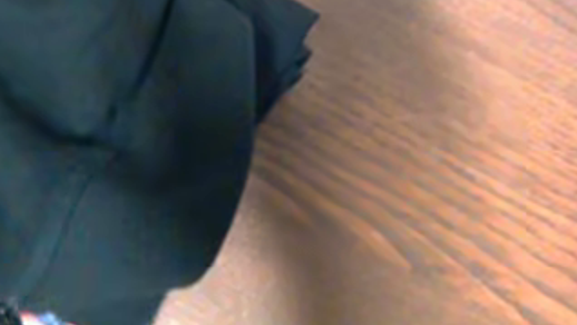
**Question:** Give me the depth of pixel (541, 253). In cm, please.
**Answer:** 34.5

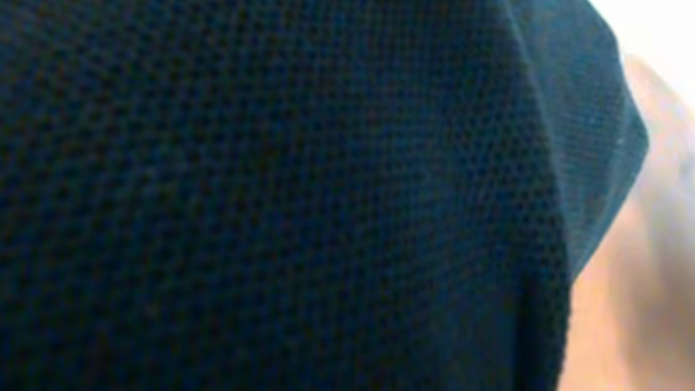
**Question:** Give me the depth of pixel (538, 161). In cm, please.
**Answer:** 7.8

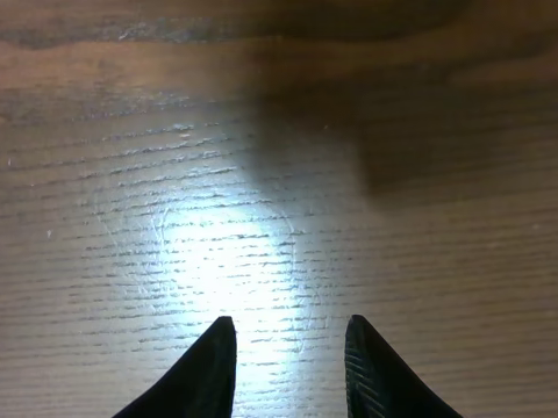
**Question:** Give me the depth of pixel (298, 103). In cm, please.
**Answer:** 11.3

